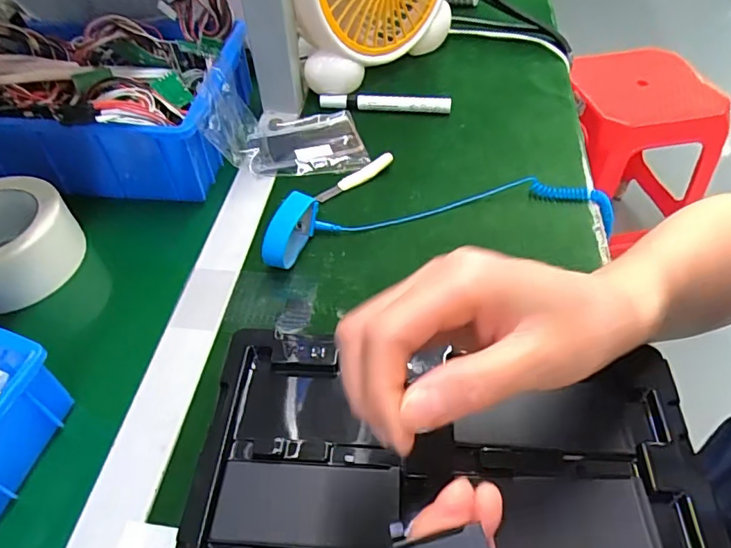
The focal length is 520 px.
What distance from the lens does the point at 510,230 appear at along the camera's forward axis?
457mm

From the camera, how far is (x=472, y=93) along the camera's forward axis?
57.8 cm

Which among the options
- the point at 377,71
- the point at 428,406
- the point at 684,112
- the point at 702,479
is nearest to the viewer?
the point at 428,406

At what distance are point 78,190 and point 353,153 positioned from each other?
267mm

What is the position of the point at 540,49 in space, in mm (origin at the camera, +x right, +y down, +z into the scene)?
(214, -275, 642)

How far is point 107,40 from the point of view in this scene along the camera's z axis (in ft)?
1.623

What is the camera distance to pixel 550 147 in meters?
0.529

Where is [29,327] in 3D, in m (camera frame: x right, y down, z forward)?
(-0.275, 0.044, 0.420)

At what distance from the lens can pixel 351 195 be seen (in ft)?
1.600

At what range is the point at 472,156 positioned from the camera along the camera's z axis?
1.702 feet

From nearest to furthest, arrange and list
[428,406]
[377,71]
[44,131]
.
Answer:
[428,406]
[44,131]
[377,71]

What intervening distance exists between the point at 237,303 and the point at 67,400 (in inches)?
5.23

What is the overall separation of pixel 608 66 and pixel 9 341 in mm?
1180

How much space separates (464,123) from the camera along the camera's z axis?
0.557m

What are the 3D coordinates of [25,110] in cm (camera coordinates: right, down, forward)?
(-30.0, -14.4, 45.3)

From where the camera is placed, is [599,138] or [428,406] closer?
[428,406]

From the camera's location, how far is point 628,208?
4.955ft

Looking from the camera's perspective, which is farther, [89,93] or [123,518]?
[89,93]

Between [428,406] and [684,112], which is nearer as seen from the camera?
[428,406]

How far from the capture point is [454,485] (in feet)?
0.618

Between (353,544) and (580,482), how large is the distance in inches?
5.02

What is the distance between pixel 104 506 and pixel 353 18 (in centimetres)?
53.8

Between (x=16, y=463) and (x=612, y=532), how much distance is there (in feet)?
1.121
